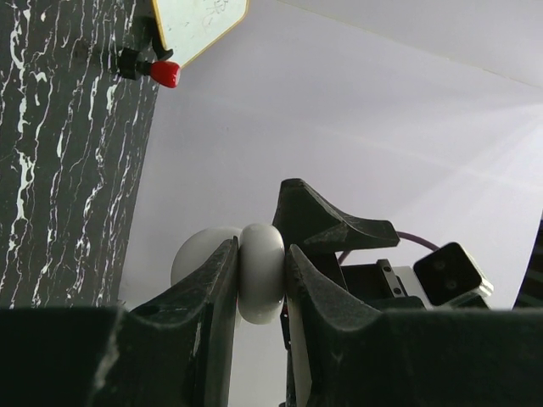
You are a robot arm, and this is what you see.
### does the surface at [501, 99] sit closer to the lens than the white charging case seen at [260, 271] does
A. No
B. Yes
A.

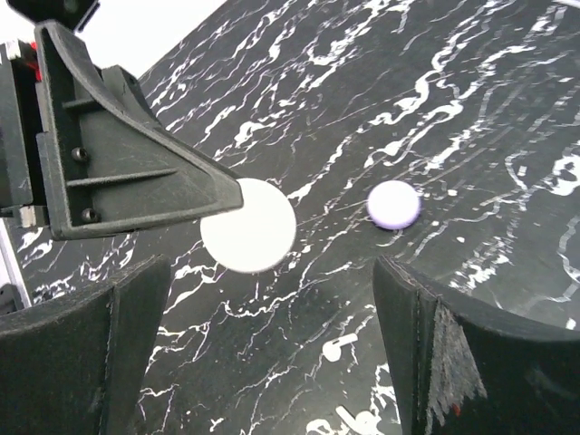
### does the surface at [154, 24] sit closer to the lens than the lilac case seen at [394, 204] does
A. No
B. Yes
A.

